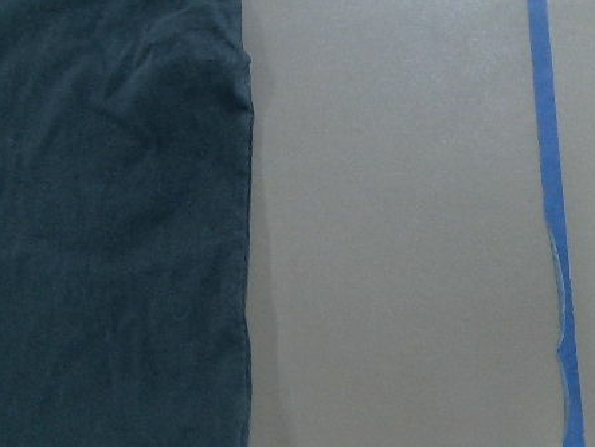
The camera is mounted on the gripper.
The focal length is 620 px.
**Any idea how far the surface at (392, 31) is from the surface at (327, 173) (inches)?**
approximately 3.3 in

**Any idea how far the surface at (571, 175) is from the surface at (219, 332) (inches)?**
approximately 7.4 in

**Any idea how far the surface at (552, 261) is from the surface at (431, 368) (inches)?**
approximately 3.0 in

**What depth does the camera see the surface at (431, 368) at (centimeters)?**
approximately 29.0 cm

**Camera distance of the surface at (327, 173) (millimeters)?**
approximately 318 mm

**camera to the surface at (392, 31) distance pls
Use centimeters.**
approximately 33.1 cm

